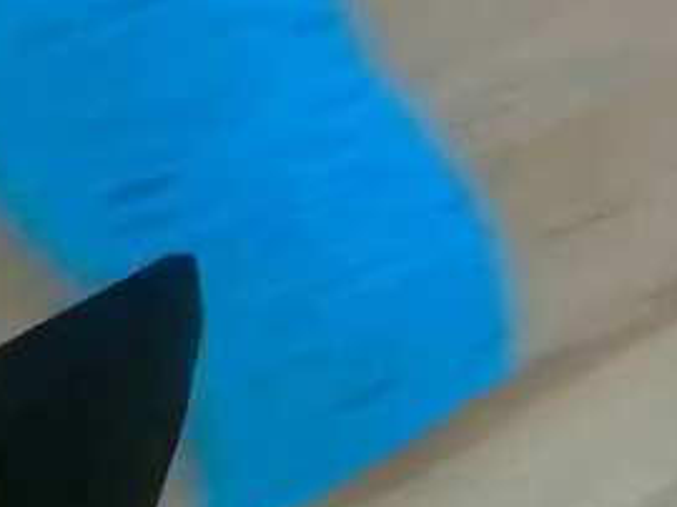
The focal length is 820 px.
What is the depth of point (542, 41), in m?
0.18
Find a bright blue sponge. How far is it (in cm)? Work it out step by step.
Position in the image: (176, 114)
Opposite edges: (52, 261), (404, 108)
Apparent span = sqrt((404 - 52)^2 + (261 - 108)^2) = 384 px
Real span ≈ 7.2 cm
Distance = focal length * real span / apparent span = 820 * 7.2 / 384 = 15.4 cm
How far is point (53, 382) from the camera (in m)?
0.07
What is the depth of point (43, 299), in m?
0.14
